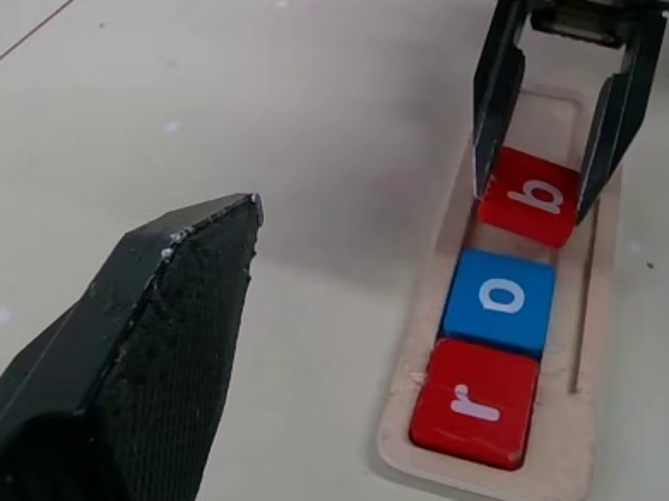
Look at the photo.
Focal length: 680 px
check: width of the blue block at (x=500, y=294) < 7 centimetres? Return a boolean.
True
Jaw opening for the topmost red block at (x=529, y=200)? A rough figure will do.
The topmost red block at (x=529, y=200): about 3 centimetres.
